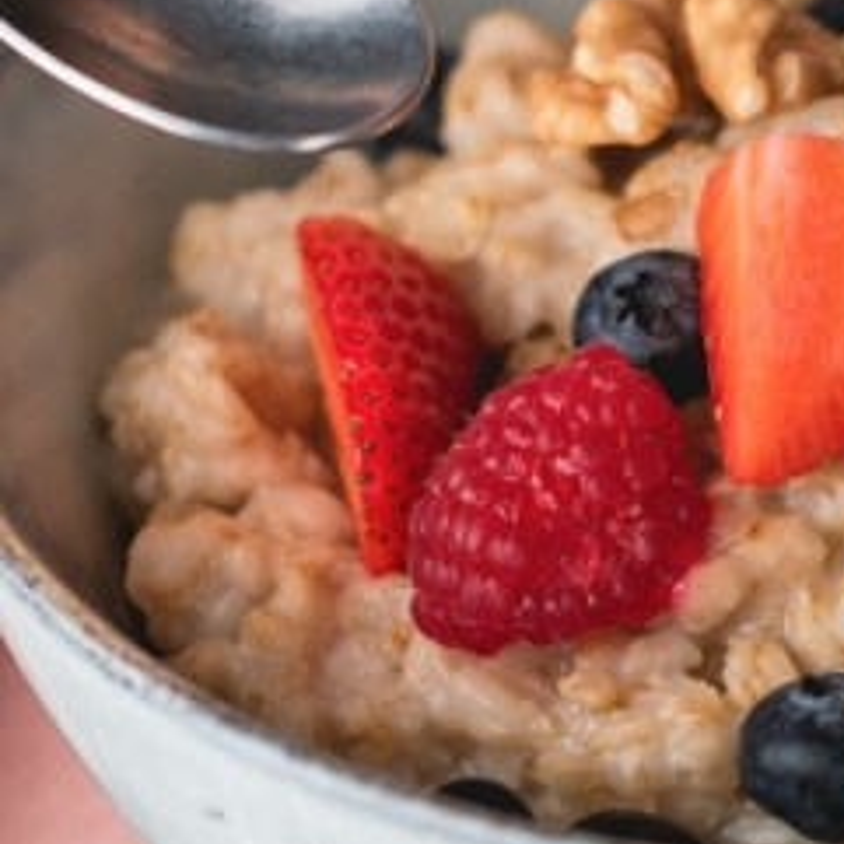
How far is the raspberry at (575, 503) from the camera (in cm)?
34.7
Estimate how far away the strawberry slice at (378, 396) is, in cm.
36.5
